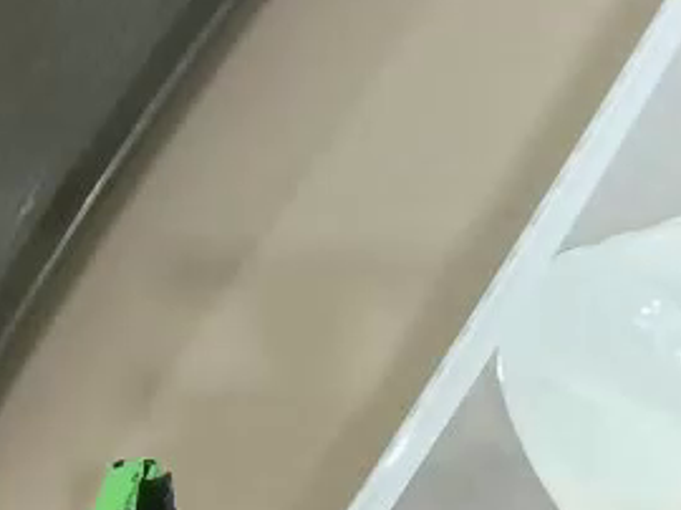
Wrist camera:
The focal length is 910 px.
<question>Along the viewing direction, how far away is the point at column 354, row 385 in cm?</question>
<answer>Approximately 24.3 centimeters</answer>
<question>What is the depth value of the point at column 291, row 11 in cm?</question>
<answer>Approximately 25.0 centimeters</answer>
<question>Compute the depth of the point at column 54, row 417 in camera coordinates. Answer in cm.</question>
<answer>Approximately 23.8 centimeters</answer>
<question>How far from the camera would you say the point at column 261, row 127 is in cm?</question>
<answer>Approximately 24.7 centimeters</answer>
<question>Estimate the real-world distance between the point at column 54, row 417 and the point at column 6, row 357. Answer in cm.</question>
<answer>Approximately 2.1 centimeters</answer>
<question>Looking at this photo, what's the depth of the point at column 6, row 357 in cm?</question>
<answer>Approximately 23.8 centimeters</answer>
